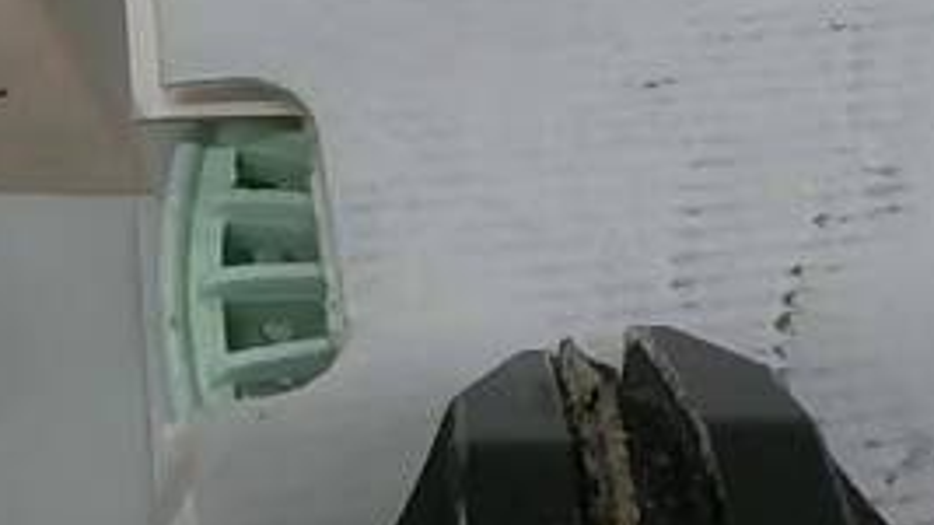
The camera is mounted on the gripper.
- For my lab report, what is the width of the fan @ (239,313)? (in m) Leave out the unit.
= 0.014
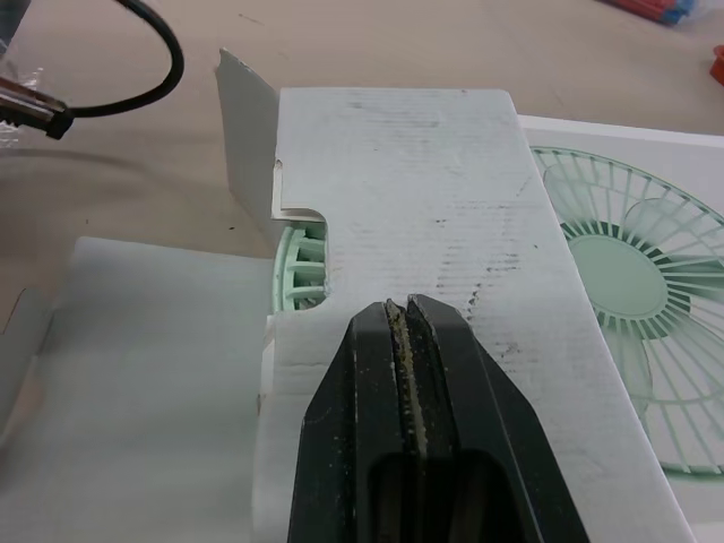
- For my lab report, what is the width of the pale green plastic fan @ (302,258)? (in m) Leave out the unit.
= 0.013
